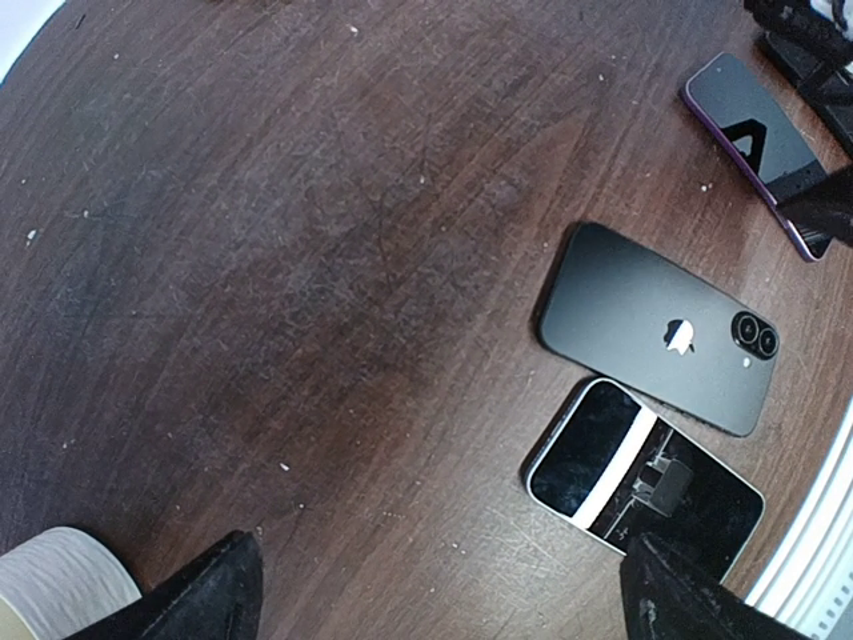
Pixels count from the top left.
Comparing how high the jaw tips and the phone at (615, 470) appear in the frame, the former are lower.
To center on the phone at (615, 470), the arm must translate right.
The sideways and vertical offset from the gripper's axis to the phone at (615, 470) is 8.7 centimetres to the right and 6.2 centimetres down.
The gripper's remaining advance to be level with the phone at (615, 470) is 10.0 centimetres.
